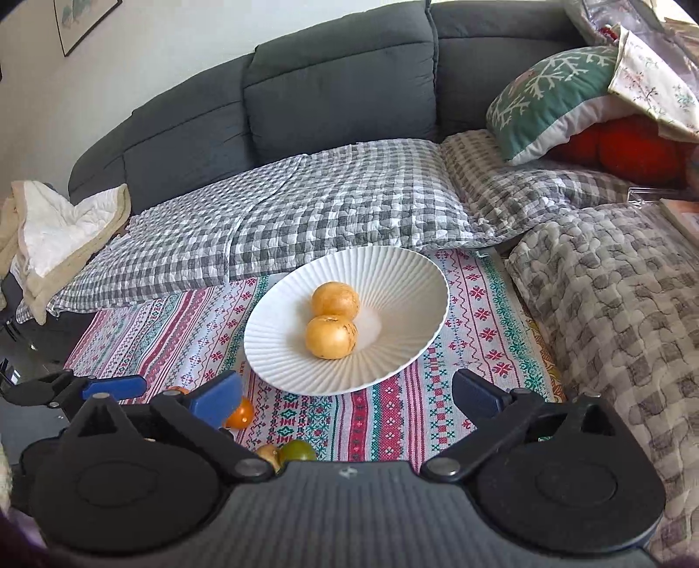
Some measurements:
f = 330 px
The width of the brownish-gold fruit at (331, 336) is 4.8 cm.
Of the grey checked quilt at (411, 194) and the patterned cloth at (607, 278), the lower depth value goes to the patterned cloth.
